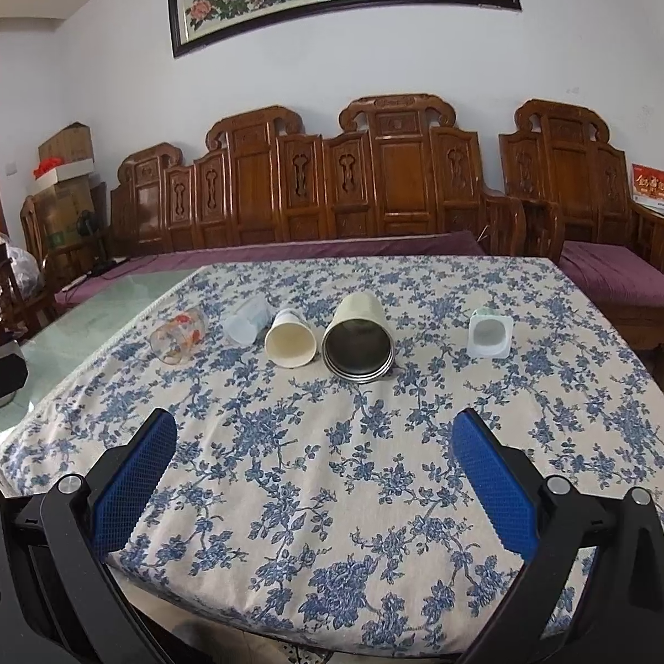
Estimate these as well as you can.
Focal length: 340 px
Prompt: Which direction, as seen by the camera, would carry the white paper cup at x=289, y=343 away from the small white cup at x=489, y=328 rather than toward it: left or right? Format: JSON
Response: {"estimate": "left"}

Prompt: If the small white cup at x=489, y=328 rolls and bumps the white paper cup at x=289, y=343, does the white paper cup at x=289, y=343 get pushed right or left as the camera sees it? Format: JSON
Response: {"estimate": "left"}

